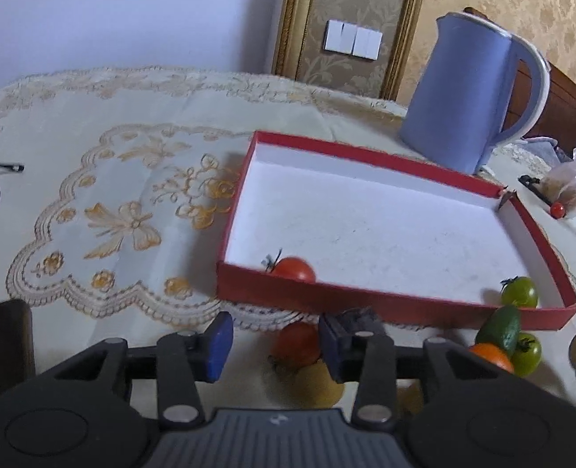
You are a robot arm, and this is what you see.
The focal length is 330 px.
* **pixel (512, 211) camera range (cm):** 33
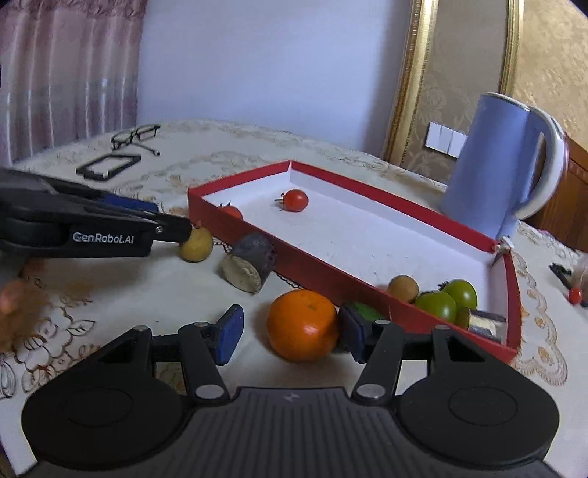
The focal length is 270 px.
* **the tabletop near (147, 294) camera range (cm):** 17
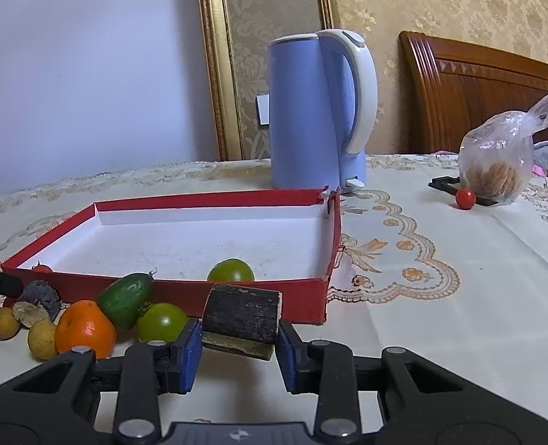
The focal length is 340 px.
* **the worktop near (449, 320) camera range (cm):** 21
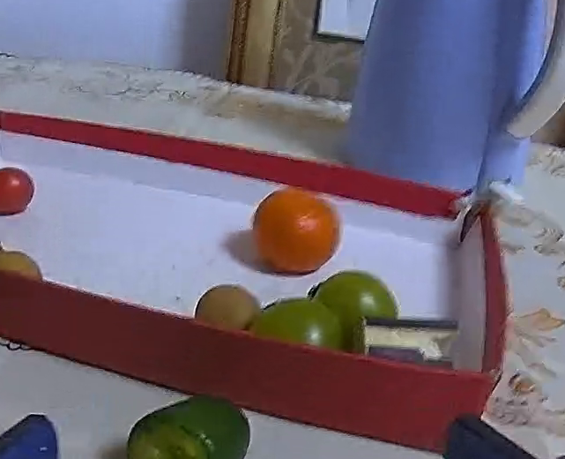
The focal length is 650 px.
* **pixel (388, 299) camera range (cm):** 25
